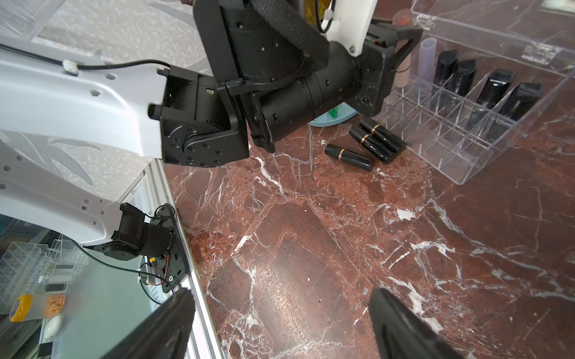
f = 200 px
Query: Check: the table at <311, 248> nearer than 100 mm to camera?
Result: no
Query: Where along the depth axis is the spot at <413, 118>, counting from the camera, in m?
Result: The camera is 0.307 m from the spot at <413, 118>.
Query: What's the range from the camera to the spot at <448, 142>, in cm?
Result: I'd estimate 27.3 cm.
